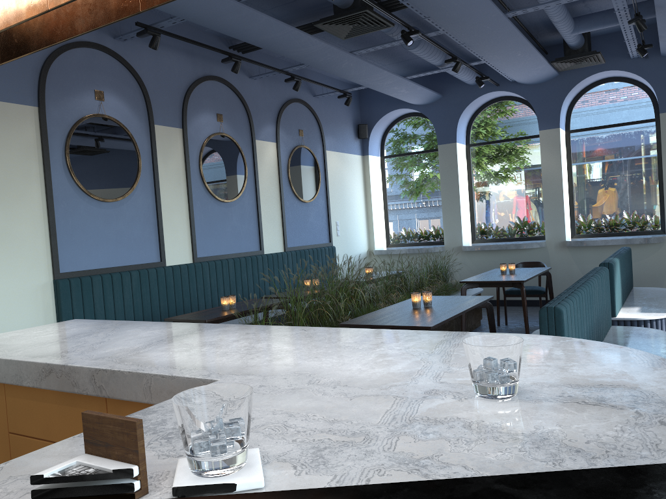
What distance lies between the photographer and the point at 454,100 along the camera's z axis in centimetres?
936

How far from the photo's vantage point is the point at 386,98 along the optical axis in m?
9.98

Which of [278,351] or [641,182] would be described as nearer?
[278,351]

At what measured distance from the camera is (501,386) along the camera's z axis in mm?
1032

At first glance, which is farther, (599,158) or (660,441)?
(599,158)

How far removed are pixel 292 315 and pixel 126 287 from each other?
1997 millimetres

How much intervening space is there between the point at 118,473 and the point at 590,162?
9268mm

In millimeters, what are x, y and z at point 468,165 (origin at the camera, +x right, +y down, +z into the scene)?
(2305, -1432, 9803)

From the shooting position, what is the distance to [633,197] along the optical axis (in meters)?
8.58

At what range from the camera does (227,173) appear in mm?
7149

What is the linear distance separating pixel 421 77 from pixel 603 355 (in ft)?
29.3

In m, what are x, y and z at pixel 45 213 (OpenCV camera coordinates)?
(-2.54, -0.32, 5.09)

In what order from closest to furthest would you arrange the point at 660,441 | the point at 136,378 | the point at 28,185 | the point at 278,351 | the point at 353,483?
the point at 353,483 → the point at 660,441 → the point at 136,378 → the point at 278,351 → the point at 28,185

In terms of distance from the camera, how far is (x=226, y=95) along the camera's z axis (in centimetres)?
721

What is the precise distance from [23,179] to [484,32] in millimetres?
4714

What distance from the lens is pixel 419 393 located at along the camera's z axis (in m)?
1.12

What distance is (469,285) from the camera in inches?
248

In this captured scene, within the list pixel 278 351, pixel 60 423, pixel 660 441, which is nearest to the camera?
pixel 660 441

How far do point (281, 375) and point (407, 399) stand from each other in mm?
357

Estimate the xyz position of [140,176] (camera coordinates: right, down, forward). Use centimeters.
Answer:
(-200, -76, 601)

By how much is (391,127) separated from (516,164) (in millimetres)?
2360

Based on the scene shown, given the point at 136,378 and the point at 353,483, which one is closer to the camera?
the point at 353,483

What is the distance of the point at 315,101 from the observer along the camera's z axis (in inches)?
354
